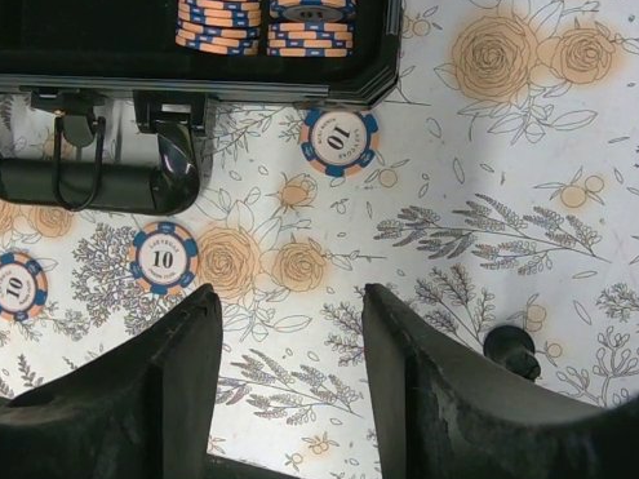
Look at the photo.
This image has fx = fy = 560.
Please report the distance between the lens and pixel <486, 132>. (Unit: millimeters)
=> 278
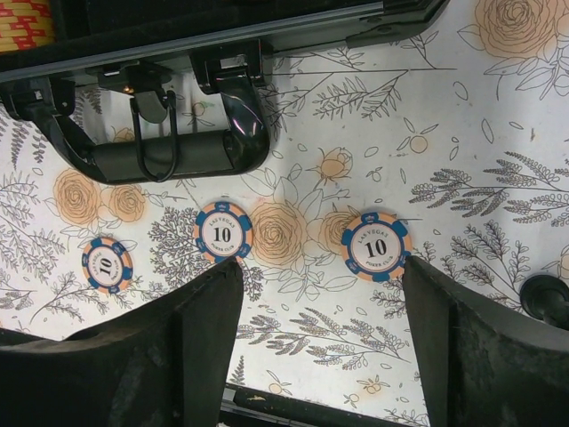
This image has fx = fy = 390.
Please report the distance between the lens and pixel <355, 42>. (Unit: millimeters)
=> 182
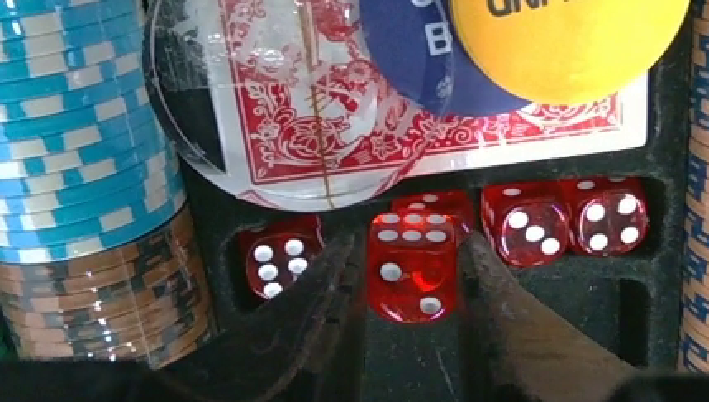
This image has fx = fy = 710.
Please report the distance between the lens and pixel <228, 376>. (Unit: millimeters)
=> 76
